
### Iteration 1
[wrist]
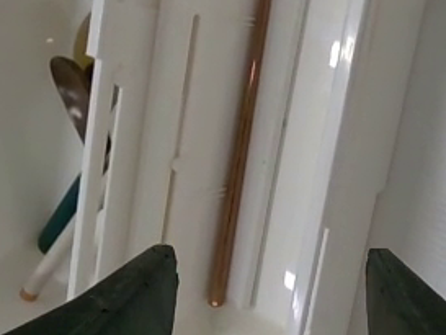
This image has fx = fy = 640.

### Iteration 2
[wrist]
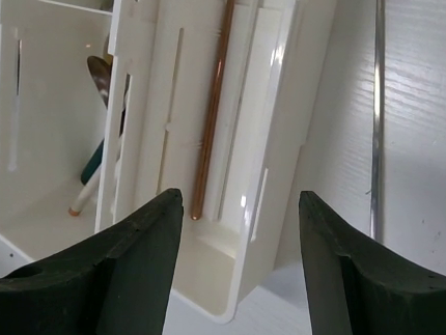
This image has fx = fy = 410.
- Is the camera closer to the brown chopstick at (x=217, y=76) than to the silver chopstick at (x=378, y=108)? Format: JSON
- {"result": false}
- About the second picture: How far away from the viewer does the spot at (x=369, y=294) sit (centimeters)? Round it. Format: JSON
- {"result_cm": 6}
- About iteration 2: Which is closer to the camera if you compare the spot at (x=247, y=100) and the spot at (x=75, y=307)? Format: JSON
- {"result": "spot at (x=75, y=307)"}
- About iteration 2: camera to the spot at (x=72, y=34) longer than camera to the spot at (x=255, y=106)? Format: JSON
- {"result": true}
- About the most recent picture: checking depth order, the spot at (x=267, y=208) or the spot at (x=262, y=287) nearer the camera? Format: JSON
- {"result": "spot at (x=267, y=208)"}
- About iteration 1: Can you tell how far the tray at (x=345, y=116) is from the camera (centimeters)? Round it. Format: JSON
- {"result_cm": 23}
